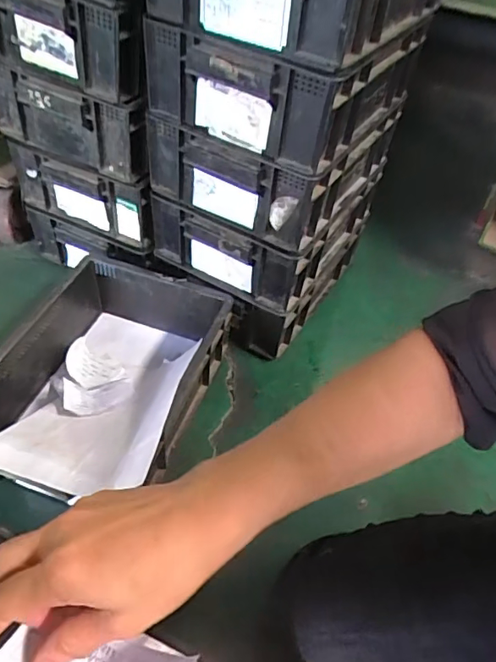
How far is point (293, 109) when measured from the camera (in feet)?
1.796

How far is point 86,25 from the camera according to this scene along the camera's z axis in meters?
0.596

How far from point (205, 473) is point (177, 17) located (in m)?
0.492

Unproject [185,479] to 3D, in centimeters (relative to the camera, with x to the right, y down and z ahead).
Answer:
(-3.3, 7.9, 27.3)

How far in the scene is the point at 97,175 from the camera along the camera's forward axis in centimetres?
73.3

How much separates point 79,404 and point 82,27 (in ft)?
1.514

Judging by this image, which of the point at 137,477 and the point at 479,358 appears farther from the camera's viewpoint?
the point at 137,477

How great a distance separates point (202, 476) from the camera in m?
0.270

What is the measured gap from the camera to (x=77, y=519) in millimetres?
250

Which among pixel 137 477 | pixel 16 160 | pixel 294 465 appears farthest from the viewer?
pixel 16 160

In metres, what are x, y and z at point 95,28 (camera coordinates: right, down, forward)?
(-0.179, -0.355, 0.600)

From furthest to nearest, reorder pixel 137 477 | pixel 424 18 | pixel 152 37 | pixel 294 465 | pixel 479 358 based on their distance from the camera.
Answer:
pixel 424 18 > pixel 152 37 > pixel 137 477 > pixel 479 358 > pixel 294 465

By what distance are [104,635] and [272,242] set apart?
514 millimetres

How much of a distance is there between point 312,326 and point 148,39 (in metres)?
0.500

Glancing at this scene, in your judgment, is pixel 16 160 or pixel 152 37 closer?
pixel 152 37

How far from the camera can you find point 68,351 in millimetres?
770

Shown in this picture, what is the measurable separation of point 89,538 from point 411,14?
698mm

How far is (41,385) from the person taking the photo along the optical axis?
75.9 centimetres

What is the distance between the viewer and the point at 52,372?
78.1 cm

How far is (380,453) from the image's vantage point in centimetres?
30.8

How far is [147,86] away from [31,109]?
0.199 meters

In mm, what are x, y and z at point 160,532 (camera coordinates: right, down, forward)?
(-42, 96, 244)

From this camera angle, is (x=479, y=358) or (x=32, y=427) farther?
(x=32, y=427)
